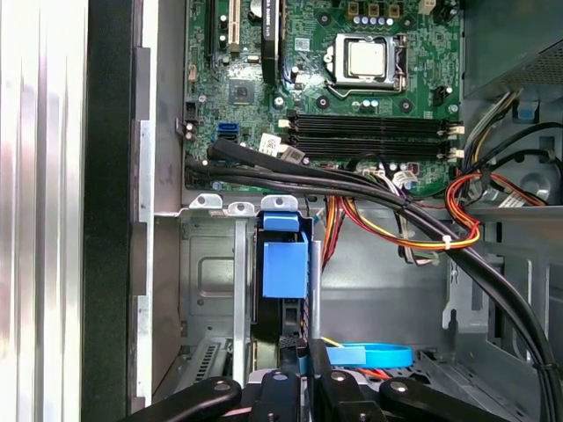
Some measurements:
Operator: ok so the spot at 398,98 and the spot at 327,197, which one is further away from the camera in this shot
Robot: the spot at 398,98
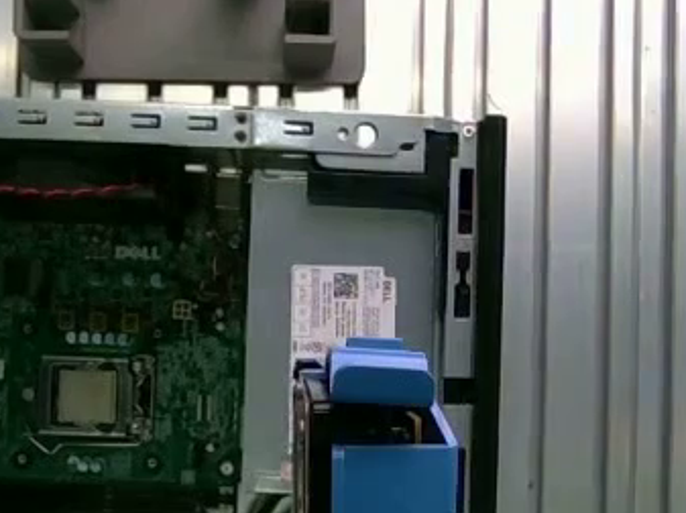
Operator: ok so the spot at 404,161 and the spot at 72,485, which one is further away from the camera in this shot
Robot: the spot at 72,485
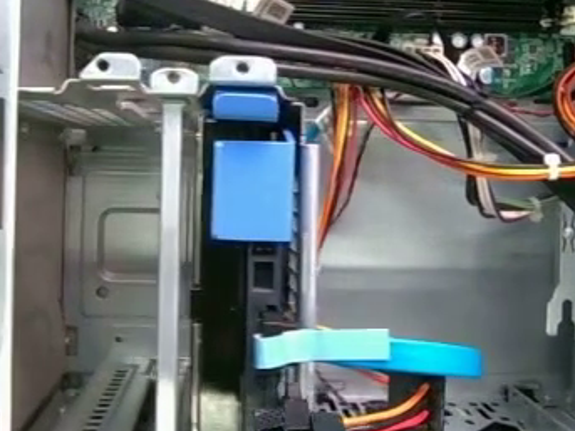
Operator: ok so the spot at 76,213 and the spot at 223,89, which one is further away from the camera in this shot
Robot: the spot at 76,213
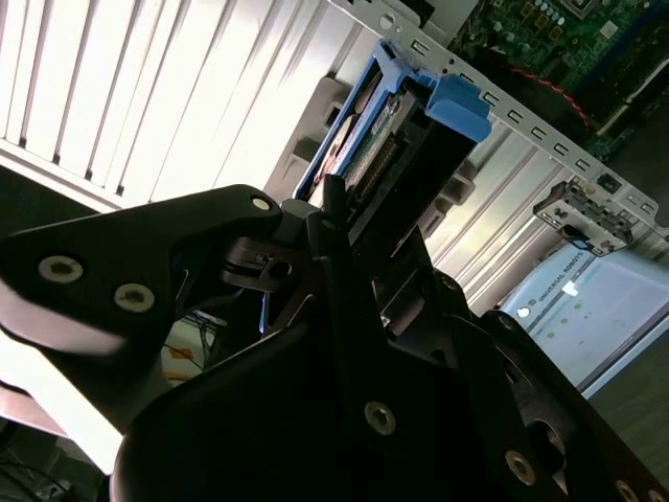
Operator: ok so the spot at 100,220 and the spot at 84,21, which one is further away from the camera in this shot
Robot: the spot at 84,21
